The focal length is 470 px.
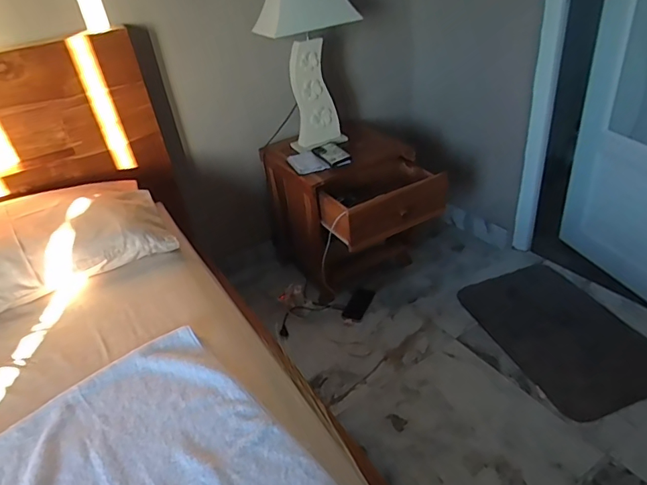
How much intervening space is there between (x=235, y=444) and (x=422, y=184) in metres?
0.98

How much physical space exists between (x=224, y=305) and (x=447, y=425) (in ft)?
2.27

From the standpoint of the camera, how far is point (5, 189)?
1345mm

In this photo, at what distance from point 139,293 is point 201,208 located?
0.80 metres

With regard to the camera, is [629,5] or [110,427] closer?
[110,427]

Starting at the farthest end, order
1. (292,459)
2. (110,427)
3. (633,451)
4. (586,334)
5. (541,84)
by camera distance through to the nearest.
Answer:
(541,84), (586,334), (633,451), (110,427), (292,459)

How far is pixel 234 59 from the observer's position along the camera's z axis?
1.62m

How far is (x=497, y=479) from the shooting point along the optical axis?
1.16m

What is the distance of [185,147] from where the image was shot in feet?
5.60

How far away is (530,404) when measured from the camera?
51.48 inches

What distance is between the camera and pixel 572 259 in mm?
1876

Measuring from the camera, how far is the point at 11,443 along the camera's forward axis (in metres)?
0.77

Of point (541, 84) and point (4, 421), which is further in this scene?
point (541, 84)

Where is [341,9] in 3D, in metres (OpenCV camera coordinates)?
(0.058, -0.759, 1.524)

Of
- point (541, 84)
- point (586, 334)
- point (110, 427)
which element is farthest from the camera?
point (541, 84)

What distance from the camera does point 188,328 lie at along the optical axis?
940mm

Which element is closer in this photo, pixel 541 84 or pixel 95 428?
pixel 95 428

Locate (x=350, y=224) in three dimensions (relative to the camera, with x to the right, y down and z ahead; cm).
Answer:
(8.0, -5.2, 137.5)

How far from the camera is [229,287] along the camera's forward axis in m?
1.39

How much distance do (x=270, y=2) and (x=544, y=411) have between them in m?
1.48

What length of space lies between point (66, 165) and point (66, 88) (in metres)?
0.22

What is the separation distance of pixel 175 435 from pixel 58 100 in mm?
1060

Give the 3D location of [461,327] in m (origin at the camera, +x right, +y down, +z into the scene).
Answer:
(0.459, 0.282, 1.566)
